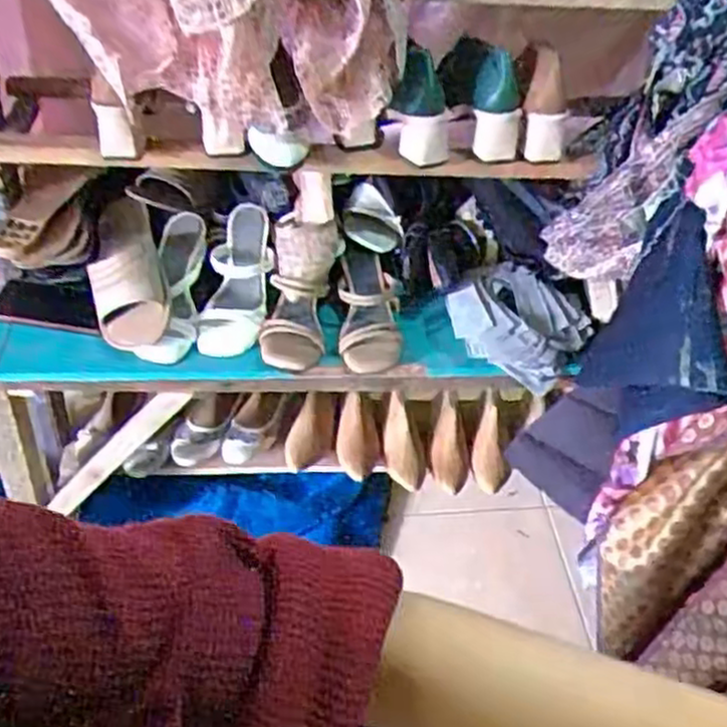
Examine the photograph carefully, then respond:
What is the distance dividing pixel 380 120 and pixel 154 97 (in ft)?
0.89

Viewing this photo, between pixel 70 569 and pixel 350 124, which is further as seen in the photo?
pixel 350 124

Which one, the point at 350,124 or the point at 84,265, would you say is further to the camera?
the point at 84,265

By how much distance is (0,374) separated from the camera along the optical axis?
99.4cm

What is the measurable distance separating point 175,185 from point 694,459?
2.560 feet

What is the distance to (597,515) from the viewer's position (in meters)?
0.88

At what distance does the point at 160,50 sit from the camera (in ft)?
2.49

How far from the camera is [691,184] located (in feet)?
2.47

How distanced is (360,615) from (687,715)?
13.1 centimetres

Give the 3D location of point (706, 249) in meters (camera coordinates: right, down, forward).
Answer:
(0.327, -0.109, 0.734)

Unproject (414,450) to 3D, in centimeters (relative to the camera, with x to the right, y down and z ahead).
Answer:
(8.9, 15.3, 135.6)

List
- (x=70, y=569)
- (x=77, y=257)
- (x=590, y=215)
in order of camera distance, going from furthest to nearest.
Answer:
(x=77, y=257) > (x=590, y=215) > (x=70, y=569)

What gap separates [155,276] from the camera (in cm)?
103.0

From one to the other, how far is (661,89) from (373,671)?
70.3cm

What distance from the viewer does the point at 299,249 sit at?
3.427 ft

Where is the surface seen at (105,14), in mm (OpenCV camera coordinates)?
(-250, -339, 749)

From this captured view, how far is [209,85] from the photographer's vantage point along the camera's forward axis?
0.79 m

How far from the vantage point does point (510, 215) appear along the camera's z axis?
3.712 ft

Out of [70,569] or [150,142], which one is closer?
[70,569]

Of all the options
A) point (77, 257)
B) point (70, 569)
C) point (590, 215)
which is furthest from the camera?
point (77, 257)

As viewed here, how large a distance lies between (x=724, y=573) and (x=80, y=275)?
84.6cm

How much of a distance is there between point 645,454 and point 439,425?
575 millimetres

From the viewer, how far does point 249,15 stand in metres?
0.70
